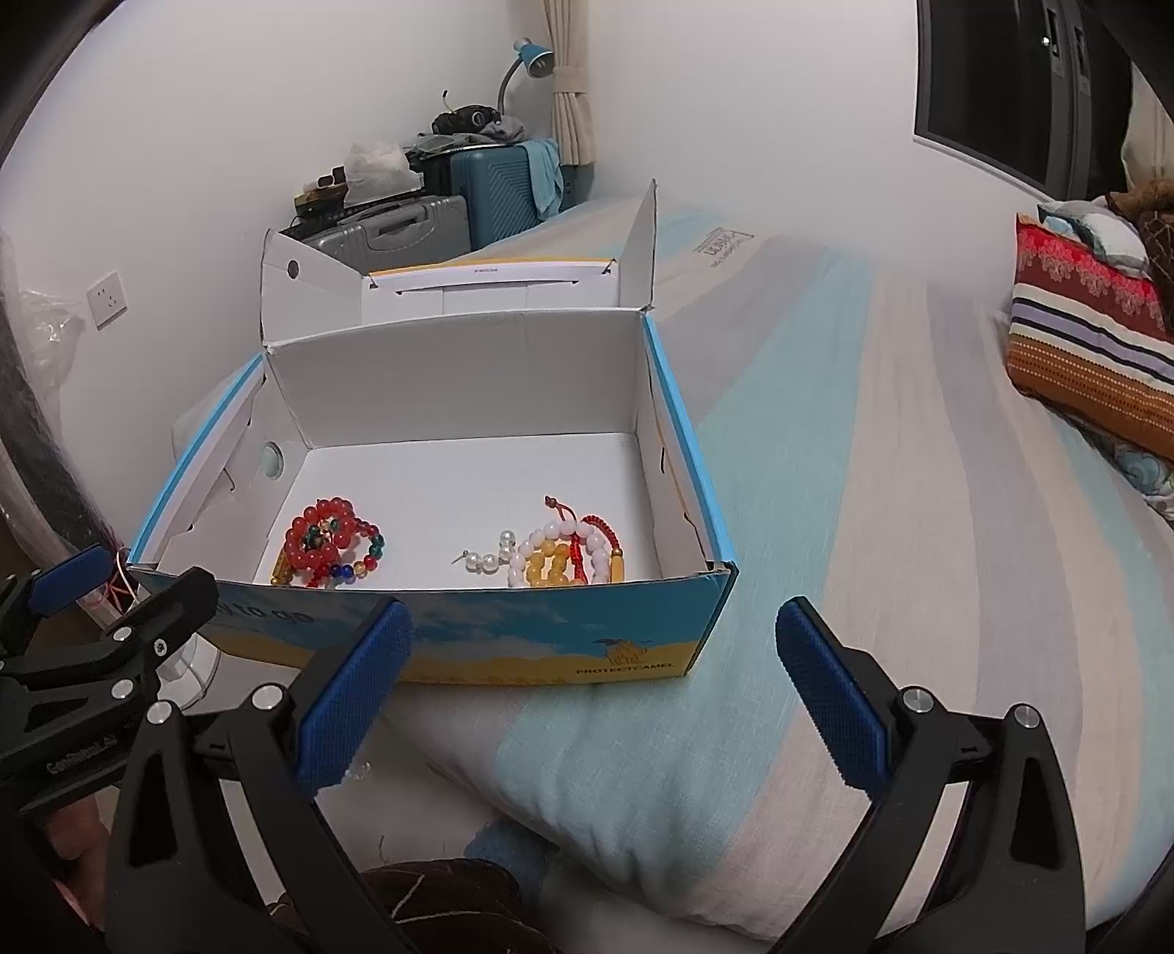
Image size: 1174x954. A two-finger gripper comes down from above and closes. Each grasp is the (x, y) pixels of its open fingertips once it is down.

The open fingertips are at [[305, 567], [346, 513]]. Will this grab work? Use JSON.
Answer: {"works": false, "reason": "too_narrow"}

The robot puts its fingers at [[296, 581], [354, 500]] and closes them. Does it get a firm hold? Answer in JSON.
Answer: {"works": true}

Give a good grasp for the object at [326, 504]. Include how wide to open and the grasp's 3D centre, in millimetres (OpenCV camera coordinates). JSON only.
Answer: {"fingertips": [[310, 584], [356, 498]], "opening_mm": 88, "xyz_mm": [-209, 47, 308]}

